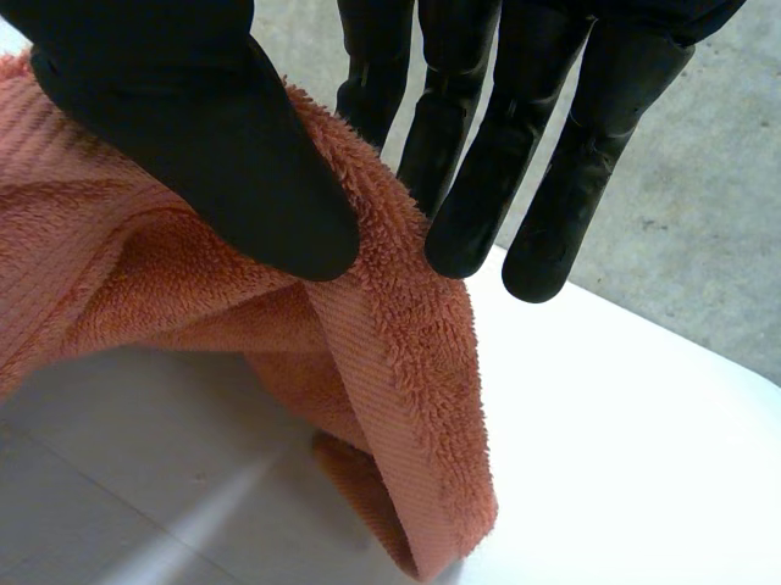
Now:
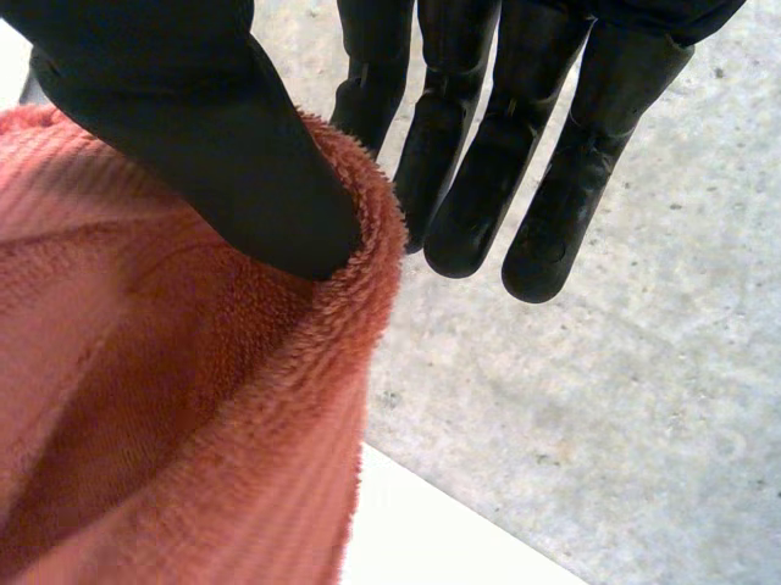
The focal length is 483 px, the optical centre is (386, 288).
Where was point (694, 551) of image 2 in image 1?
out of view
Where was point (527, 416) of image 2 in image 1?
[635, 181]
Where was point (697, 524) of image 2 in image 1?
out of view
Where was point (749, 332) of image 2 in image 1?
out of view
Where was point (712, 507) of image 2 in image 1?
out of view
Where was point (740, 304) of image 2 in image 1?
out of view
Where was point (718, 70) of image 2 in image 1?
out of view
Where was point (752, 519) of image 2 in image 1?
out of view
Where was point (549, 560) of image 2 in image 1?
[651, 322]
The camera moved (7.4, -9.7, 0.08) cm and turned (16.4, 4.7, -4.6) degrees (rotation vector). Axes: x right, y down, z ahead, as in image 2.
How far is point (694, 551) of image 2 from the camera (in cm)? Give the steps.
Match in image 1: out of view, so can't triangulate
Depth ≈ 54.8 cm
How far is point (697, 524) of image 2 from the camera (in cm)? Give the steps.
Match in image 1: out of view, so can't triangulate
Depth ≈ 54.7 cm
